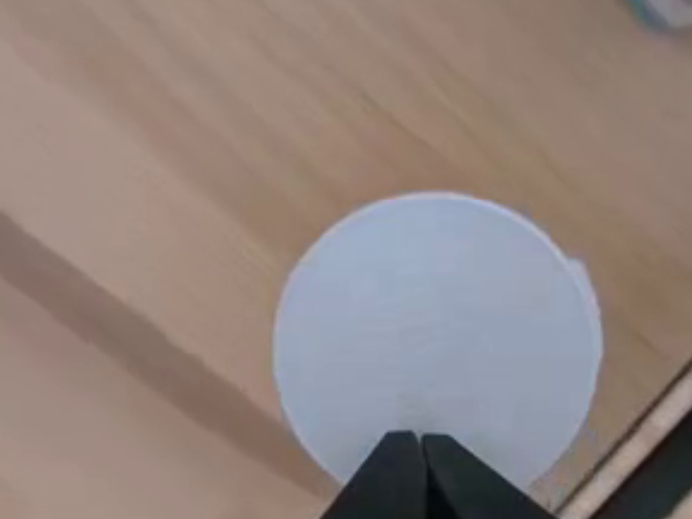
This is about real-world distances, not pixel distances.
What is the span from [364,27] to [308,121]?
0.022 meters

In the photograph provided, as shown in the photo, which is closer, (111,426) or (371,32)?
(371,32)

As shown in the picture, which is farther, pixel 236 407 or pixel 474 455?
pixel 236 407

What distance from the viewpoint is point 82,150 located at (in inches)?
6.88

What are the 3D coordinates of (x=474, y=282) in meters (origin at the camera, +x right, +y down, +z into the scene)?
(0.017, 0.003, 0.103)

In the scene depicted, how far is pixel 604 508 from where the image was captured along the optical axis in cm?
14.1

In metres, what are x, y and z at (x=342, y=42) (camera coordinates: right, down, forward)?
(-0.001, -0.045, 0.168)

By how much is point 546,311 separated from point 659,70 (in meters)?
0.085

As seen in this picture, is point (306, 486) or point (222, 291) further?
point (306, 486)

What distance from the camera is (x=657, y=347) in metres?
0.170

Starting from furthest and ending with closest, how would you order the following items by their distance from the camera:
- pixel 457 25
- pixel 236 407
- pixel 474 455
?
pixel 236 407 → pixel 457 25 → pixel 474 455

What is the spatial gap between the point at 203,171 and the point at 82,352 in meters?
0.191

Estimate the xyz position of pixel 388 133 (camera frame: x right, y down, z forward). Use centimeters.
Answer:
(0.9, -2.7, 16.9)

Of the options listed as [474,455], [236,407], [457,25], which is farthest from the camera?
[236,407]

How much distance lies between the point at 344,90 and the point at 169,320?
0.064 m

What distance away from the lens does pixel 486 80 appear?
0.166m

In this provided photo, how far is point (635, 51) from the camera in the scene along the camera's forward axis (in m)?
0.164

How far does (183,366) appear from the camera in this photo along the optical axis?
33.2 cm

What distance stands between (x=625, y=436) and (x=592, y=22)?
8.9 centimetres

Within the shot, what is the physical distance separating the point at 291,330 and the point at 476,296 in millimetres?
25

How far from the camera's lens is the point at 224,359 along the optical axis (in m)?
0.178

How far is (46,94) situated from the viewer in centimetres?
17.4

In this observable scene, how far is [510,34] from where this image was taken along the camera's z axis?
0.542 ft
